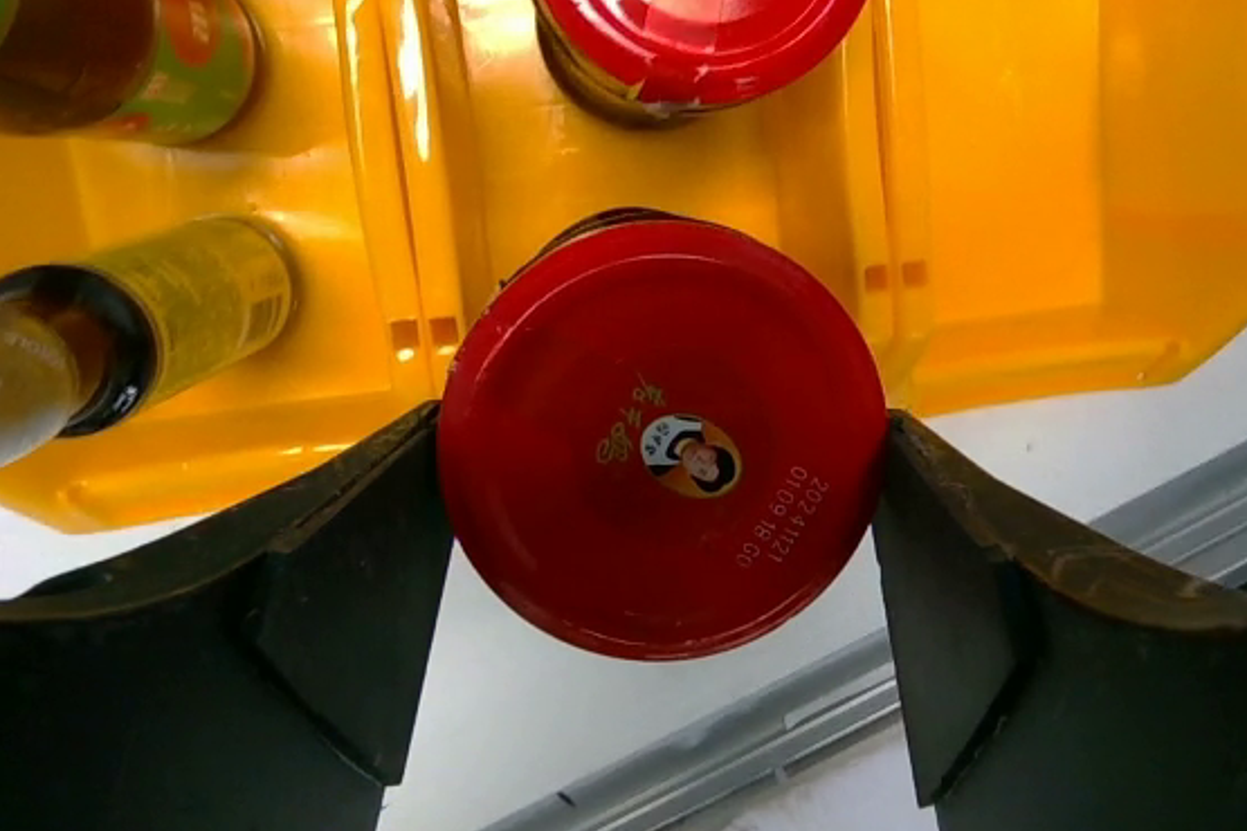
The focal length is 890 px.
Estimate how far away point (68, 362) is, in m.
0.159
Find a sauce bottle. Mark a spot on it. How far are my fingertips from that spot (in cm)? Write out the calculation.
Where the fingertips would meet: at (665, 426), depth ≈ 14.9 cm
Sauce bottle: at (113, 331), depth ≈ 17.6 cm
Forward = object depth - fingertip depth = 17.6 - 14.9 = 2.7 cm
Right of the fingertips ≈ -11.3 cm
Down from the fingertips ≈ -1.6 cm
Straight-line distance = √(forward² + right² + down²) = √(2.7² + (-11.3)² + (-1.6)²) = 11.7 cm
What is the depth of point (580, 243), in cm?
11.7
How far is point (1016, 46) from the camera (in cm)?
30.6
